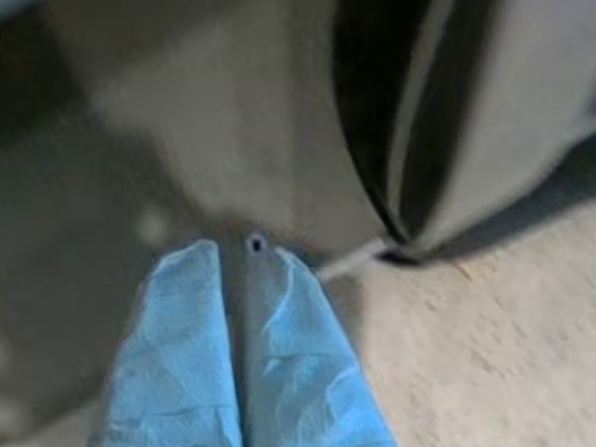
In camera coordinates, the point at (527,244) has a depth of 0.397 meters.
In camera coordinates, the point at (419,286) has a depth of 0.391 meters.
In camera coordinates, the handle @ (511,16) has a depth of 0.175 meters.
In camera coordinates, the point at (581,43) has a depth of 0.198 meters.
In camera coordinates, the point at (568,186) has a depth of 0.386 meters.
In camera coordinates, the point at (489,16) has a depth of 0.175 meters.
